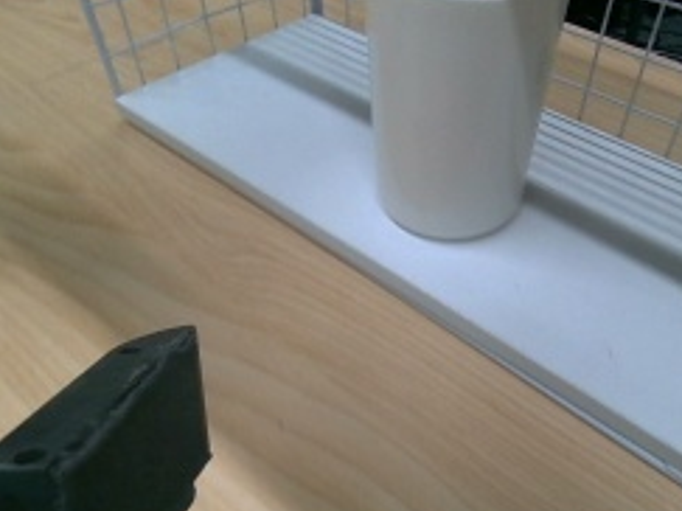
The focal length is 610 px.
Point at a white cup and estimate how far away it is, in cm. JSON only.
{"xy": [464, 23], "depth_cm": 18.8}
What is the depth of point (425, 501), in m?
0.20
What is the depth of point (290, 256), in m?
0.28
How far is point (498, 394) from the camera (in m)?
0.23
